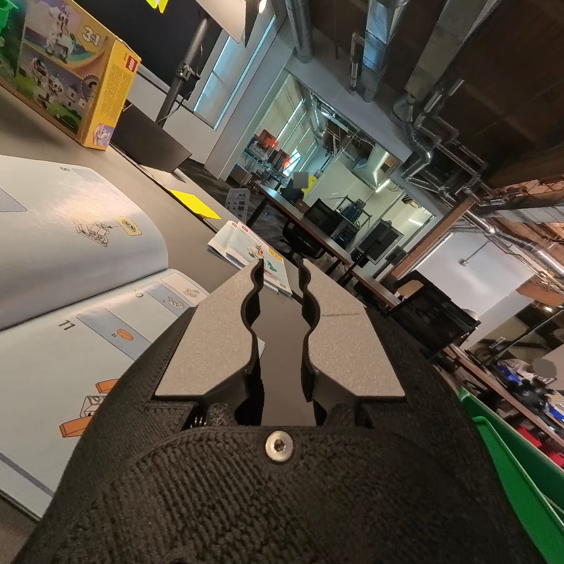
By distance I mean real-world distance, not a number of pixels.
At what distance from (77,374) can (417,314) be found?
6.584 feet

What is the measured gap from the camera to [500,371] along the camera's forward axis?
3.185 metres

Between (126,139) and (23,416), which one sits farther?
(126,139)

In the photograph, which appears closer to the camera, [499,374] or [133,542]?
[133,542]

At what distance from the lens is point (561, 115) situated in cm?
267.5

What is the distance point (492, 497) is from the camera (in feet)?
0.151

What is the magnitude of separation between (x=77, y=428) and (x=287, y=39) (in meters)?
5.950

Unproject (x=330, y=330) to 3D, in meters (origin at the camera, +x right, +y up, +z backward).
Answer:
(0.017, -0.017, -0.084)

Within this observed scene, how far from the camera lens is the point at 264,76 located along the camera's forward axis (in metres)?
4.409

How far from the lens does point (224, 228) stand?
1.401ft

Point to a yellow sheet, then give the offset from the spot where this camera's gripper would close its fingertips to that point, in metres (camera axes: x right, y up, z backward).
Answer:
(194, 203), offset (-0.168, 0.137, -0.298)

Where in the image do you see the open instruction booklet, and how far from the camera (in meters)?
(76, 259), 0.154 meters

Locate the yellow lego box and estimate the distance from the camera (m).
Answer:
[70, 79], 0.307 m

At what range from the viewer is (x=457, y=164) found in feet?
14.047

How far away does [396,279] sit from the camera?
469.3 cm

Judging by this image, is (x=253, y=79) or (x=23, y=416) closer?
(x=23, y=416)

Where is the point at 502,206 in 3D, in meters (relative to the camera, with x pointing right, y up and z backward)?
(3.468, 1.179, -3.718)

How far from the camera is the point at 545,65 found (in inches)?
91.65

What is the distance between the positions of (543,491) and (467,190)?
5023mm

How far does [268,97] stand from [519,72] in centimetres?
372.4
